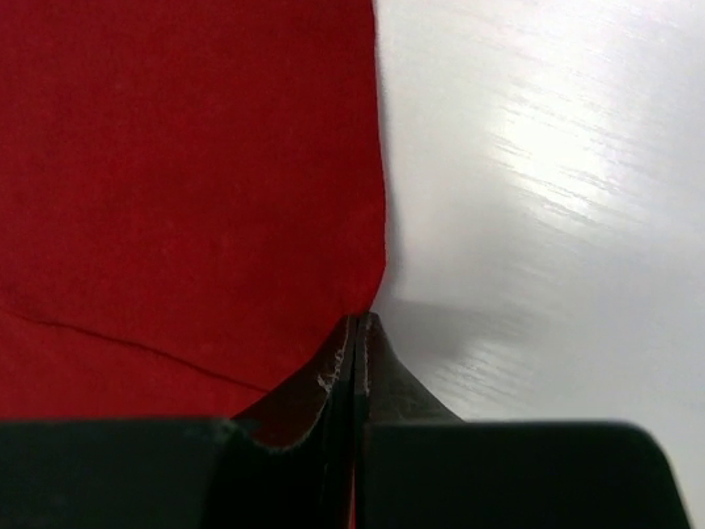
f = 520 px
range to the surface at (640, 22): 0.120 meters
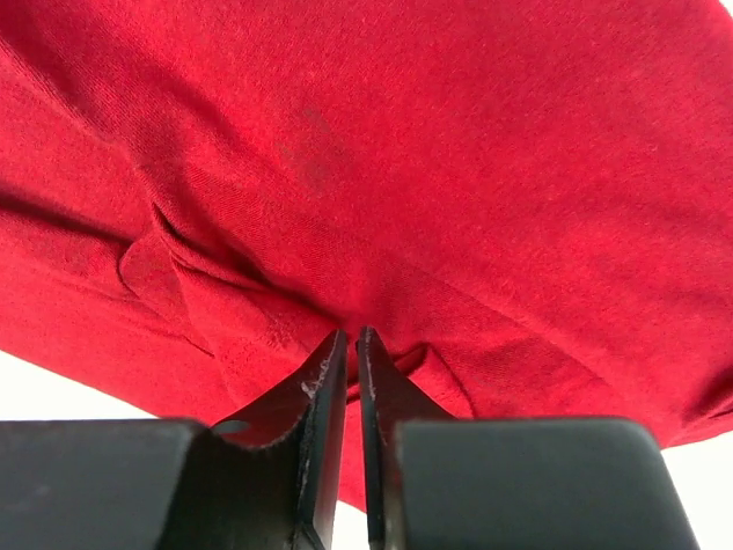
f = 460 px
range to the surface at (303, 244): 0.146 meters
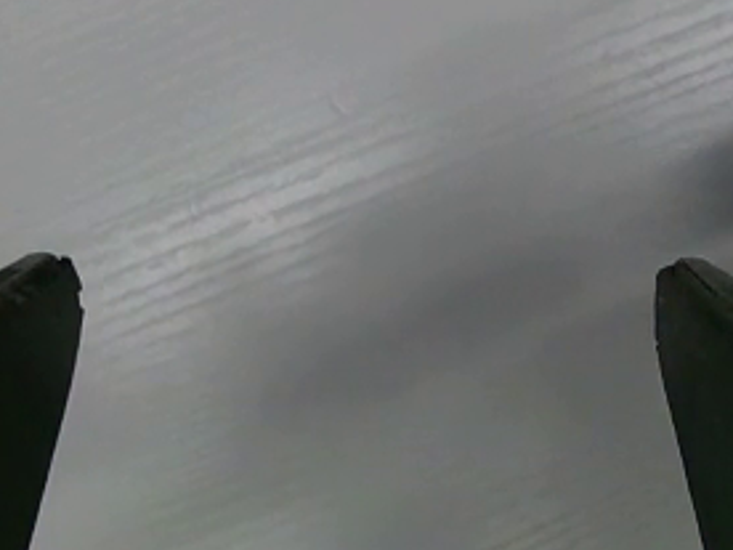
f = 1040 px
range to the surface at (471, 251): 0.259 meters
